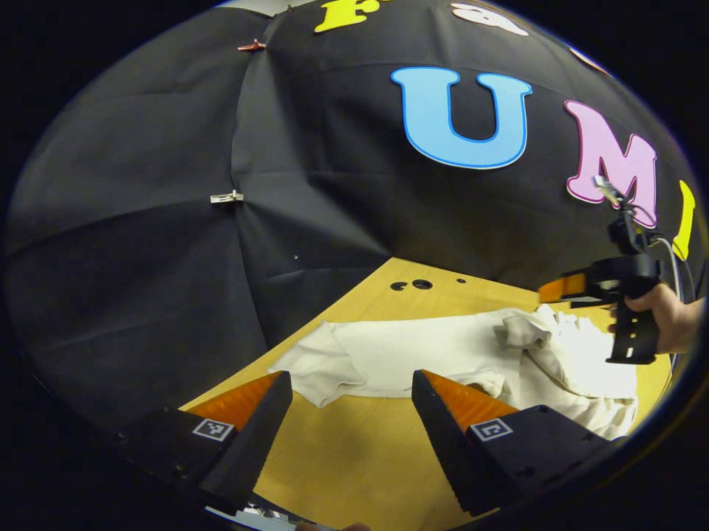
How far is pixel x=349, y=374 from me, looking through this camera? 30.8 centimeters.
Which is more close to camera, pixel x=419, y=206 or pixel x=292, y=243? Pixel x=419, y=206.
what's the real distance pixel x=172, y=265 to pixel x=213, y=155 34.3 centimeters.
